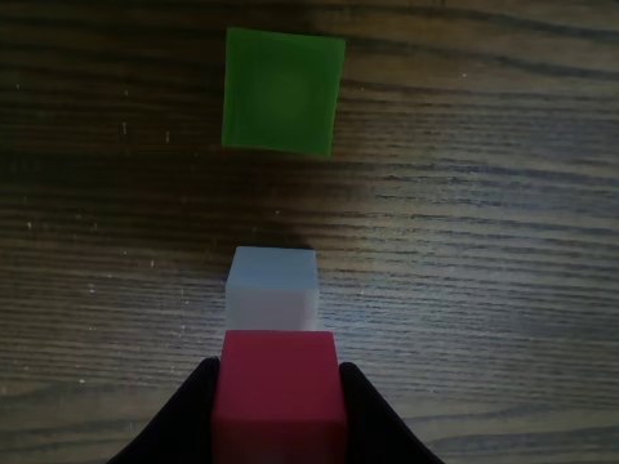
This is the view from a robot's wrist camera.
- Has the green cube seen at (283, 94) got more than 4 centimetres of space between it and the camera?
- yes
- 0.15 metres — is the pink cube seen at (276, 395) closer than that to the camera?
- yes
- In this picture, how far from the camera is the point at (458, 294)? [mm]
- ~145 millimetres
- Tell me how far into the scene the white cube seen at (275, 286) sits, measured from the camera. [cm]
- ~11.6 centimetres
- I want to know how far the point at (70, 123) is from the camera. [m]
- ~0.118 metres
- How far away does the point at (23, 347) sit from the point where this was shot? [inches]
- ~5.7 inches
